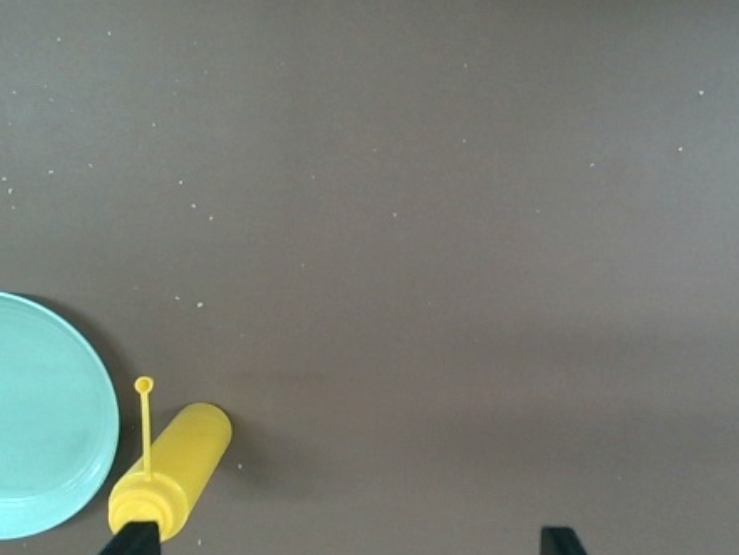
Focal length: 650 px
[request] The spot at pixel column 265, row 280 — depth, in cm?
[reply] 51.3
[request] camera to the spot at pixel column 510, row 488 distance pls
Report lengths in cm.
[reply] 53.4
[request] the camera and the spot at pixel column 194, row 495 less than 90 centimeters apart?
[reply] Yes.
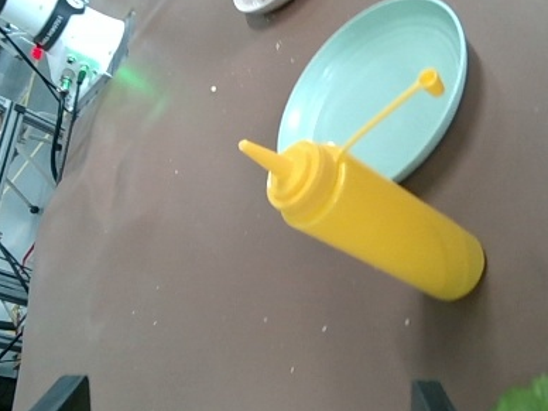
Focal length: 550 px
[request] The spot at pixel column 254, row 93 — depth, in cm?
[reply] 65.3
[request] camera to the spot at pixel column 370, row 376 distance pls
Report lengths in cm.
[reply] 37.3
[request] the camera and the spot at pixel column 154, row 264 less than 40 centimeters apart?
[reply] No.
